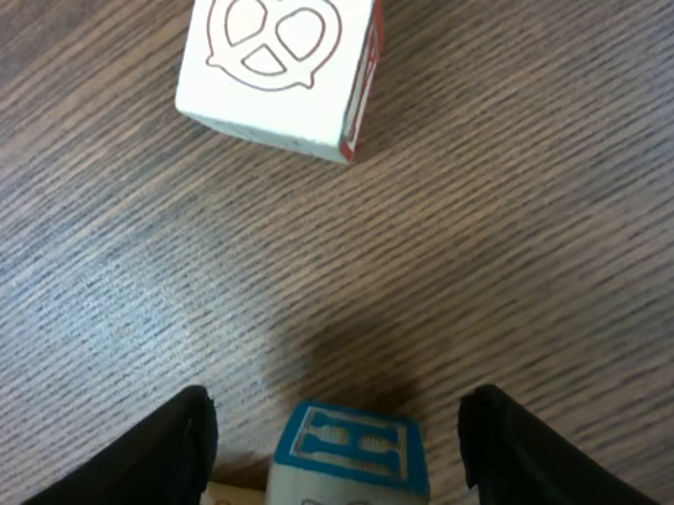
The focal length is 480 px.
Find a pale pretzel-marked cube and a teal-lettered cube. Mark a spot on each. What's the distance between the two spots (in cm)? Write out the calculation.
Pale pretzel-marked cube: pixel (282, 47), depth ≈ 8.1 cm
Teal-lettered cube: pixel (351, 451), depth ≈ 9.6 cm
Gap in the image plane ≈ 7.6 cm
Depth gap = 9.6 − 8.1 = 1.5 cm
Total distance = √(gap in the image plane² + depth gap²) = √(7.6² + 1.5²) = 7.7 cm
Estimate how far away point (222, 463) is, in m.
0.121
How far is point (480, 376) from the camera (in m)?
0.112
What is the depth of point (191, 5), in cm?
11.4
